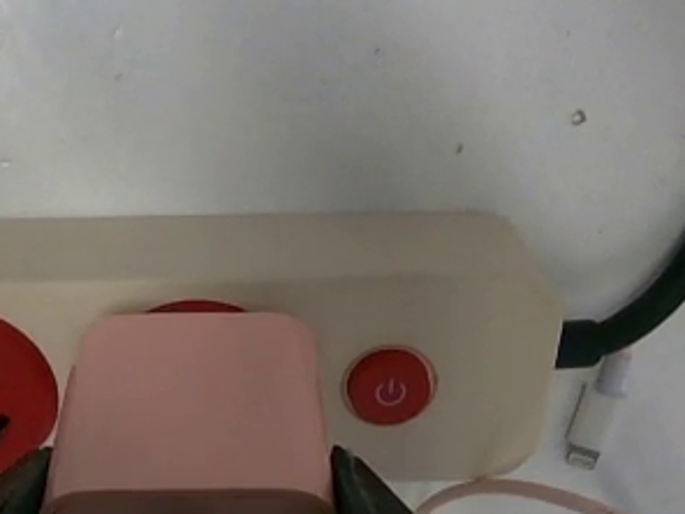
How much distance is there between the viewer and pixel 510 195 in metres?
0.187

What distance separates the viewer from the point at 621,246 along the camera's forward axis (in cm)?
19.4

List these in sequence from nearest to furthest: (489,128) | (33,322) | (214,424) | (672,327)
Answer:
(214,424), (33,322), (489,128), (672,327)

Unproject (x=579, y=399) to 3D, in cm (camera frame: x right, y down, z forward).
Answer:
(5.3, 3.2, 21.0)

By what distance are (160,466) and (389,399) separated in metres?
0.057

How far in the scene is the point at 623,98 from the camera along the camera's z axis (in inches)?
7.14

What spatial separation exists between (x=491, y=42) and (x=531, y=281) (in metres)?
0.045

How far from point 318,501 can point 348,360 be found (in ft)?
0.148

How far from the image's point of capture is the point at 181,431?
12.8 centimetres

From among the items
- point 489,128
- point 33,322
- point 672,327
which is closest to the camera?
point 33,322

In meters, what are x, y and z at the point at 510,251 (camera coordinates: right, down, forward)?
(0.030, -0.001, 0.171)

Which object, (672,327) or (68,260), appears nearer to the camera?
(68,260)

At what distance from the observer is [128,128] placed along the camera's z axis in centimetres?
17.2

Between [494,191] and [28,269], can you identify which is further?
[494,191]

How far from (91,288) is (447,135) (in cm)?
7.3

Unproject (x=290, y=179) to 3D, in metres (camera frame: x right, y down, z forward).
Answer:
(-0.011, -0.015, 0.180)

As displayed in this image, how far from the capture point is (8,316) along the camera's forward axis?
0.154m

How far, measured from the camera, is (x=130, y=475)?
0.120m

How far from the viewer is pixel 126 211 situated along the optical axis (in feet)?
0.587

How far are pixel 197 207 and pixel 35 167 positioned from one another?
32 millimetres

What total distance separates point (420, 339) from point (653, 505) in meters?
0.099

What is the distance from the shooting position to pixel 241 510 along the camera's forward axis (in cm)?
12.1

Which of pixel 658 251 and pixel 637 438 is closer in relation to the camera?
pixel 658 251
